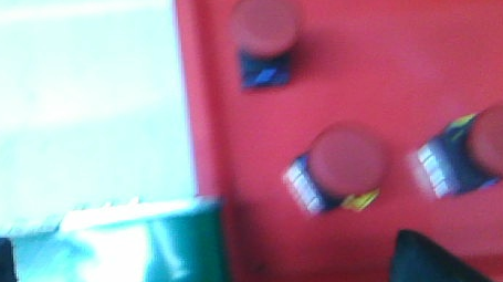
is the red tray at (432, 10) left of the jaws No.
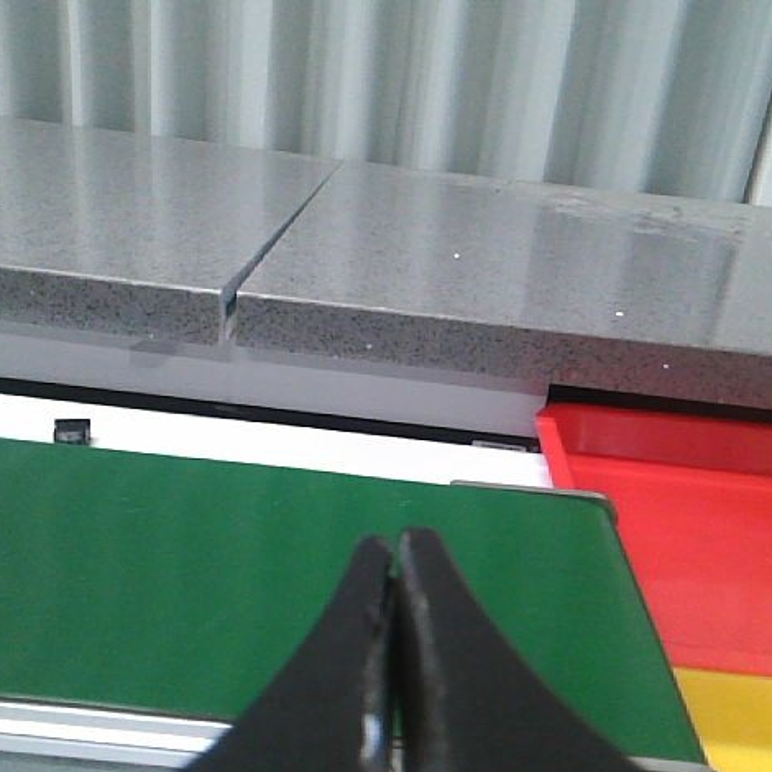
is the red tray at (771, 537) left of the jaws No.
